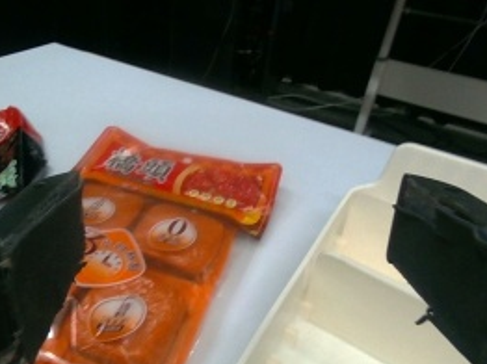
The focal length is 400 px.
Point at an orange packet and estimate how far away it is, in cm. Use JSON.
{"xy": [222, 186], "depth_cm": 36.5}
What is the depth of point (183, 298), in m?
0.26
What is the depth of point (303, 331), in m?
0.25
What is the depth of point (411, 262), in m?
0.09
